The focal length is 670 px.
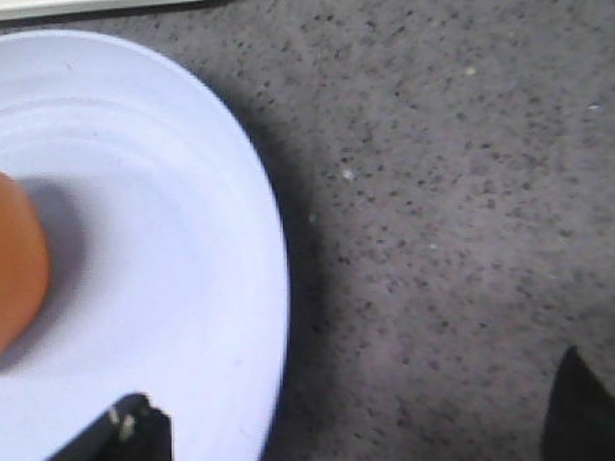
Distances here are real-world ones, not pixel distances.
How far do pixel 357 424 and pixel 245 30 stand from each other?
0.16 m

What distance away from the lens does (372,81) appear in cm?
24.5

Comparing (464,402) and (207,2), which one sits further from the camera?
(207,2)

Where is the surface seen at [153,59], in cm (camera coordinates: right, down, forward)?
(-5.2, -5.8, 23.4)

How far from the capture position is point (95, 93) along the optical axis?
0.26 m

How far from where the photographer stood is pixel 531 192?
21.1 cm

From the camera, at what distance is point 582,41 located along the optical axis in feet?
0.74

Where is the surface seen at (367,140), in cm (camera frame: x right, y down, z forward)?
(2.1, -3.1, 23.6)

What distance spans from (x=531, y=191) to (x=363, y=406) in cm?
8.6

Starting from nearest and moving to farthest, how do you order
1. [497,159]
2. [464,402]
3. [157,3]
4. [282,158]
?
1. [464,402]
2. [497,159]
3. [282,158]
4. [157,3]

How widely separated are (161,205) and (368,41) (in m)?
0.10

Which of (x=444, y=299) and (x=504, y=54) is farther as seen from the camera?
(x=504, y=54)

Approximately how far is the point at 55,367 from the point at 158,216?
0.203 ft

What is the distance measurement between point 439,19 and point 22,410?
19.9 cm

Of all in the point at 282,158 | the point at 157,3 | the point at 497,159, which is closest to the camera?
the point at 497,159

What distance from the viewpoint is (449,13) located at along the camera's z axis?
247mm

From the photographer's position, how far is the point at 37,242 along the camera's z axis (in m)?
0.23

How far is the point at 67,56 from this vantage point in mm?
256

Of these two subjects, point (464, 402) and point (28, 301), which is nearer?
point (464, 402)

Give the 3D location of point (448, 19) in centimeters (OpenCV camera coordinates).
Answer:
(5.1, -7.6, 24.6)

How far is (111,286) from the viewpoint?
240 millimetres

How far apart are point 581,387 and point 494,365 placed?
91 millimetres

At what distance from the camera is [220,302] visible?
0.723 feet
